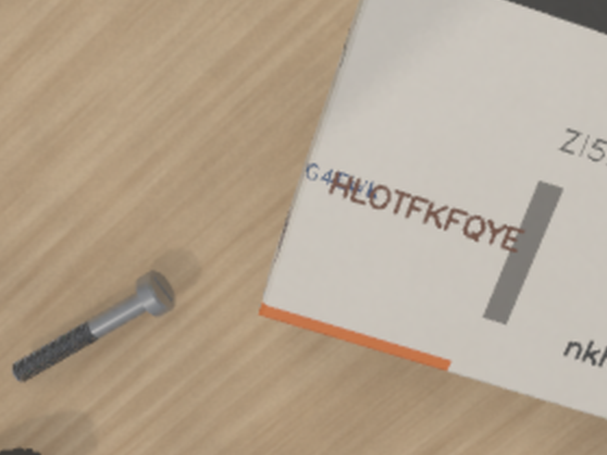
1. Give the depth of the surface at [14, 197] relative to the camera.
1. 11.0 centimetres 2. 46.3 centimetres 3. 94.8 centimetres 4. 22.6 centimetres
4. 22.6 centimetres
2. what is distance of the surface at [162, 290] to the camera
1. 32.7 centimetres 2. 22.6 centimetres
2. 22.6 centimetres
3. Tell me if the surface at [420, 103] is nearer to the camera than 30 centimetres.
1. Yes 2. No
1. Yes
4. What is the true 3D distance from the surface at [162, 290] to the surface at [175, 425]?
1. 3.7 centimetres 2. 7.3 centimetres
1. 3.7 centimetres
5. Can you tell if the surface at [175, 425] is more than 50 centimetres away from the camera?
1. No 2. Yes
1. No
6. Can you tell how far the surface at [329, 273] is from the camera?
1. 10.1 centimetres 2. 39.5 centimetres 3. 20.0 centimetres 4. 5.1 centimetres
3. 20.0 centimetres
